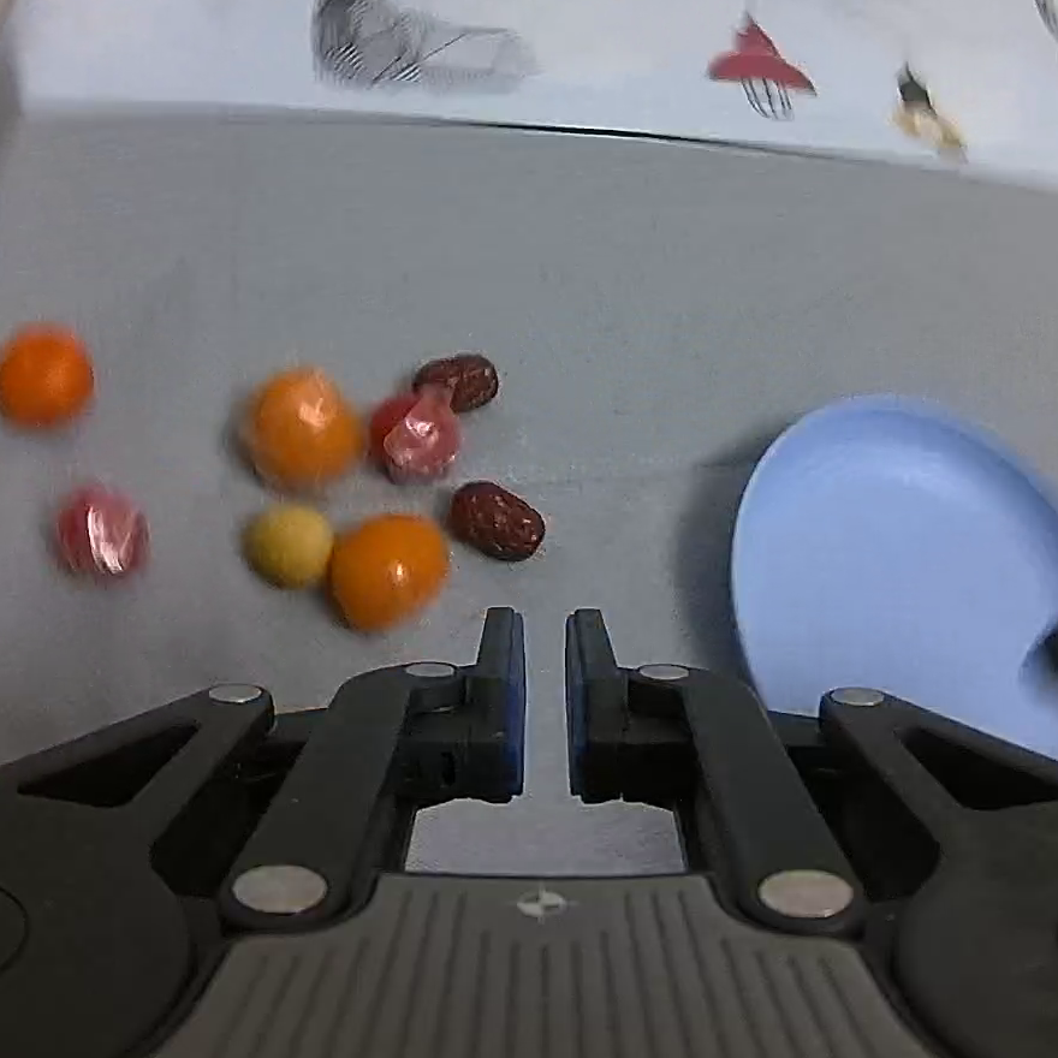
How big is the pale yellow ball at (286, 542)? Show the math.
True size ≈ 2.8 cm
Opposite edges: (273, 586), (299, 504)
Size in the image = √((299 - 273)² + (586 - 504)²) = 86 px
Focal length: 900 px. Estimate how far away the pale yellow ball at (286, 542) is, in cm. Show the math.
Distance from the camera = focal length · true size / size in the image = 900 · 2.8 / 86 = 29.3 cm
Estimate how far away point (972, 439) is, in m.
0.38
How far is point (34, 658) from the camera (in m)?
0.24
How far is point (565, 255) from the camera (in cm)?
41.0
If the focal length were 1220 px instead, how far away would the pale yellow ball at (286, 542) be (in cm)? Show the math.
Distance from the camera = focal length · true size / size in the image = 1220 · 2.8 / 86 = 39.7 cm
